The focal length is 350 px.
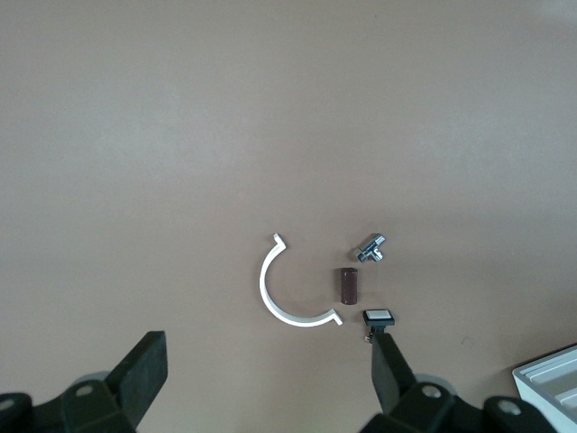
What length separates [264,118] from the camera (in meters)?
0.597

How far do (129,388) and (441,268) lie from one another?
62.0cm

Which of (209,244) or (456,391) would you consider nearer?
(209,244)

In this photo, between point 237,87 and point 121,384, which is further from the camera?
point 237,87

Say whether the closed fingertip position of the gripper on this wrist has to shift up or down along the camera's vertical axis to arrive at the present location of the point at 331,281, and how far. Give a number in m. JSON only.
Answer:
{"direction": "down", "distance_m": 0.050}

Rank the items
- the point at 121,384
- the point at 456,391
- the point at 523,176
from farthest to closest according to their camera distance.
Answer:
1. the point at 456,391
2. the point at 523,176
3. the point at 121,384

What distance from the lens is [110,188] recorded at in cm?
60.7

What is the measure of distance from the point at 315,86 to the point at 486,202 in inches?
14.50

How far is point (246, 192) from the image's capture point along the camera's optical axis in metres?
0.614

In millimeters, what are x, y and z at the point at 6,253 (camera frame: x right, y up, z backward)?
(-507, -58, -618)

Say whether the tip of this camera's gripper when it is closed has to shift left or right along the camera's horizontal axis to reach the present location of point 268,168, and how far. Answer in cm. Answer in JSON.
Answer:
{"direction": "left", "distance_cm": 3.0}

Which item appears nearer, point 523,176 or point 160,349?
point 160,349

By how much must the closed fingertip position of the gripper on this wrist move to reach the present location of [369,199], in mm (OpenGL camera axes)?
(148, 99, -457)

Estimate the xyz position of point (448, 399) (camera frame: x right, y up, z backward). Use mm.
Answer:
(46, -52, -101)

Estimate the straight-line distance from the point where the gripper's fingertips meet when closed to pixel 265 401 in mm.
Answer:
581

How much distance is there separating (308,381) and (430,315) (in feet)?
0.859

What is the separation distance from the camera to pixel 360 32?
0.583 metres

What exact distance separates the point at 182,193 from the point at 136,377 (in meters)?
0.518

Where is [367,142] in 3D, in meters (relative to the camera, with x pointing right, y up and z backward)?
(0.132, 0.136, -0.607)

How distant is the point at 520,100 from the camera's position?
60.4cm

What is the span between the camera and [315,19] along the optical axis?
0.578 m

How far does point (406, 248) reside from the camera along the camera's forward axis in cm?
63.4

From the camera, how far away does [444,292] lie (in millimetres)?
648

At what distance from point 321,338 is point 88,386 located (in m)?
0.581

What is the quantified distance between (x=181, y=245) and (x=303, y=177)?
0.249 metres

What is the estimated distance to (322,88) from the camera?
0.593 m

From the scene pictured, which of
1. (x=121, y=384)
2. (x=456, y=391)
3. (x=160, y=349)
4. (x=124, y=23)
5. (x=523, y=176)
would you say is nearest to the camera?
(x=121, y=384)
